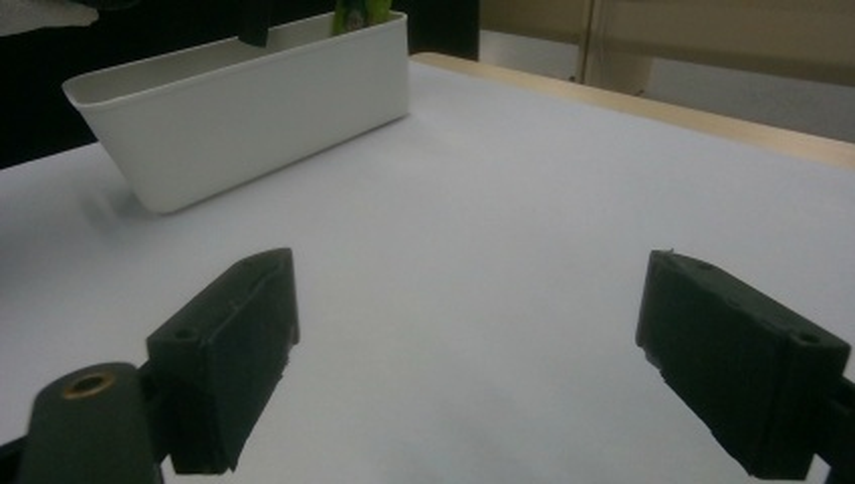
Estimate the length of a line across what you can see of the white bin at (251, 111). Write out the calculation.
Physical span ≈ 26.3 cm
Opposite edges: (105, 149), (406, 23)
Apparent span = √((406 − 105)² + (149 − 23)²) = 326 px
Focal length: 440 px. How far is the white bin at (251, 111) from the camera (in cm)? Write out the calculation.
Distance from the camera = focal length × physical span ÷ apparent span = 440 × 26.3 ÷ 326 = 35.5 cm
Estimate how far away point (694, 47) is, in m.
1.454
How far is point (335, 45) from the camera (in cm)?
36.5
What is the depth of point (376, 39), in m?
0.385
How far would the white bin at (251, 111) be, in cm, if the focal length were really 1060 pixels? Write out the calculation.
Distance from the camera = focal length × physical span ÷ apparent span = 1060 × 26.3 ÷ 326 = 85.5 cm
